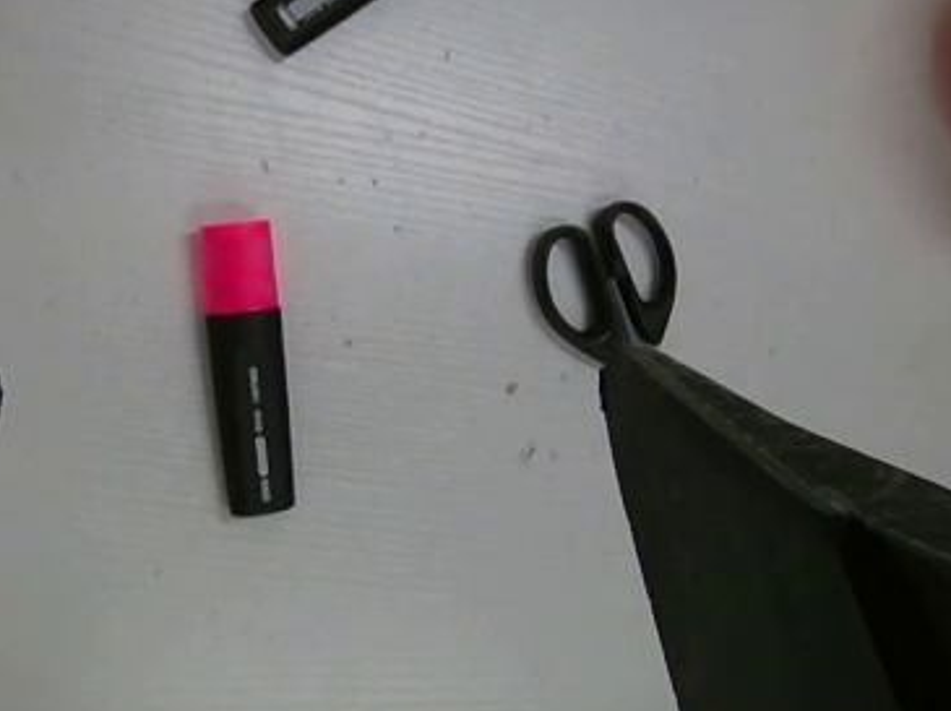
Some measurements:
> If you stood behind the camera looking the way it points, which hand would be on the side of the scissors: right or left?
Right
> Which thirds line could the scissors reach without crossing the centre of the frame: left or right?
Right
